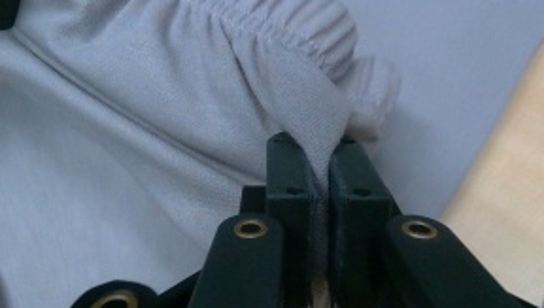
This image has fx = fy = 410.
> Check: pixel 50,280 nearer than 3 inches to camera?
No.
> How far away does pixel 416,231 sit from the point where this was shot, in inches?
I'd estimate 2.9 inches.
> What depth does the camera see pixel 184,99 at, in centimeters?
That's 11.4 centimeters.
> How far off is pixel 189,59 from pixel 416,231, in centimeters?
8.1 centimeters or so.
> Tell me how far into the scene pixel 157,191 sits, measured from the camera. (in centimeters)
The depth is 12.5 centimeters.
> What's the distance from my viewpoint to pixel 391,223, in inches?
It's 2.9 inches away.
